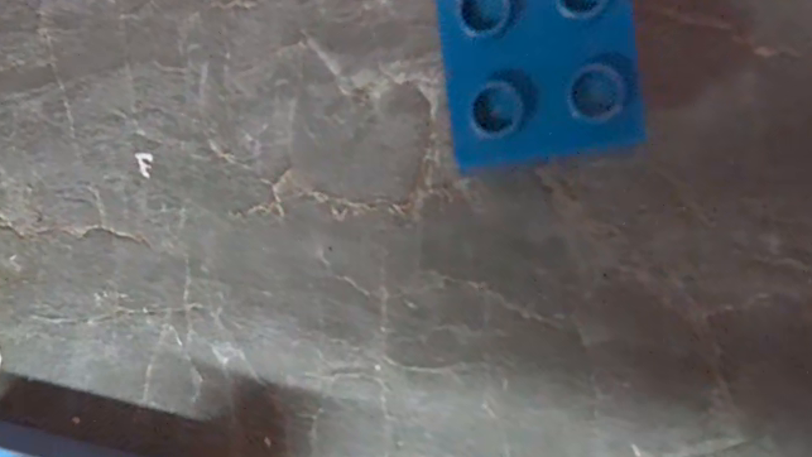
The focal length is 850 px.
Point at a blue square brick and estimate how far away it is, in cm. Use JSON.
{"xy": [532, 23], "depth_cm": 14.3}
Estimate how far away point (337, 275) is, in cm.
18.9
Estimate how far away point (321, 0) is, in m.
0.191
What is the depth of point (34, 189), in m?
0.205
